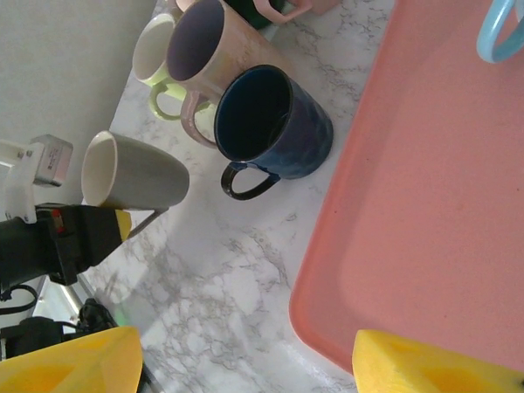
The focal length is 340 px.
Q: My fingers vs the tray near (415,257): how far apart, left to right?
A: Right by 133 mm.
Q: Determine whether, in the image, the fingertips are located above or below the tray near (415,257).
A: Below.
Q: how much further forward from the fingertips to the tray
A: 165 mm.
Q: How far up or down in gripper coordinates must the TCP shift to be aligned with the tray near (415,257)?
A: Down by 75 mm.
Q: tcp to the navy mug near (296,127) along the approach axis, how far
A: 217 mm.
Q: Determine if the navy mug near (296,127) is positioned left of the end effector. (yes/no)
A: No.
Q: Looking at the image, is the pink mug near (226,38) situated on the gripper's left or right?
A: Left.
